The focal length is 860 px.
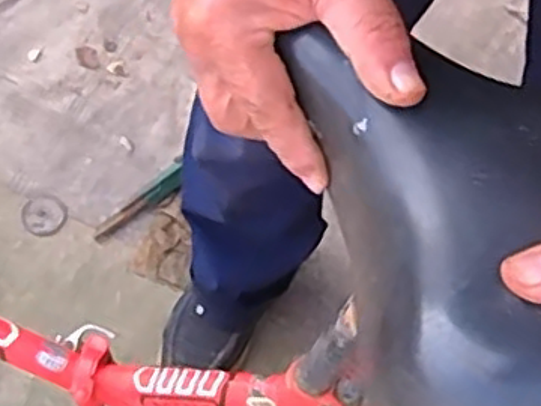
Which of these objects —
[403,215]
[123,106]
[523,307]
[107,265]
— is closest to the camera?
[523,307]

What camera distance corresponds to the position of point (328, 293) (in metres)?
1.13

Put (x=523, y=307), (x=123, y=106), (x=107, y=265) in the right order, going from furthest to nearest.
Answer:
(x=123, y=106) → (x=107, y=265) → (x=523, y=307)

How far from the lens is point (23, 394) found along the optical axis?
3.289 feet

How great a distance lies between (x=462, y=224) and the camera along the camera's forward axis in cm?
32.2

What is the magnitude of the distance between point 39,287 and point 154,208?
0.18 m

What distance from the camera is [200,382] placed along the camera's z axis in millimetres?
747

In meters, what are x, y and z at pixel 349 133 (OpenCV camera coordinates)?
(0.032, -0.028, 0.357)

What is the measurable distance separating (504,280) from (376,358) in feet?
0.19

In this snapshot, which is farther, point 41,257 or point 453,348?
point 41,257

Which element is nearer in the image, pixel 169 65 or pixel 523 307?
pixel 523 307

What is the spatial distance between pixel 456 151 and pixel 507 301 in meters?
0.07

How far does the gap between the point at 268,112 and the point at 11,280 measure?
80.4 centimetres

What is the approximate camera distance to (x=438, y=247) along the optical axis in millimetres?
323

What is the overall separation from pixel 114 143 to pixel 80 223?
0.13m

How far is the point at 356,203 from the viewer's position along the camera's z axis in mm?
368

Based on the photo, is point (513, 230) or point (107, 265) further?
point (107, 265)

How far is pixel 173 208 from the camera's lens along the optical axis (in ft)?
3.72

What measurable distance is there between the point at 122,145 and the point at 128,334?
27.8 centimetres

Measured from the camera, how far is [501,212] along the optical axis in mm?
321

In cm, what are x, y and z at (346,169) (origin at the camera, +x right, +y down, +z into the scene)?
(3.2, -1.4, 36.8)

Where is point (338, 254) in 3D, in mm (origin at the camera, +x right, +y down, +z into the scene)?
(89, 69, 1151)

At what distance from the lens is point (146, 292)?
3.544 feet
